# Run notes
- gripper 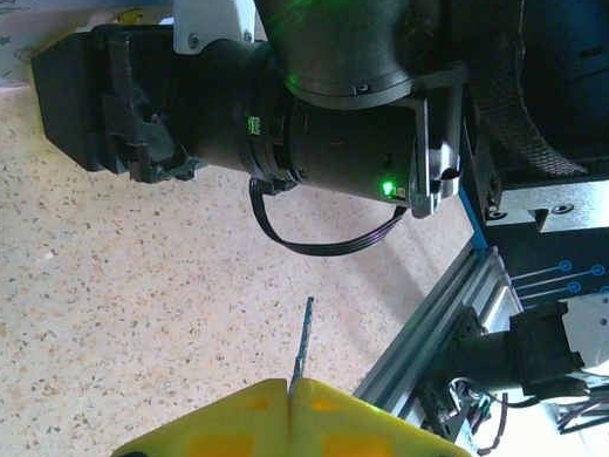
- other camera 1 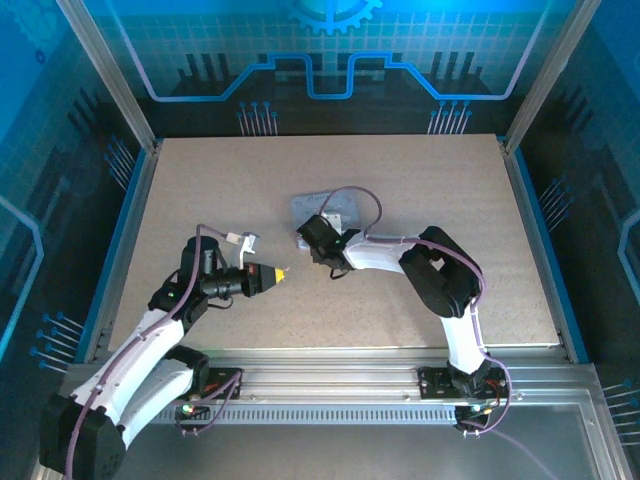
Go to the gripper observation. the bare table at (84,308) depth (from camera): 22.6 cm
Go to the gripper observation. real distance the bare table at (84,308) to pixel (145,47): 13.3 cm
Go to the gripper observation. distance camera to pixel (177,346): 26.0 cm
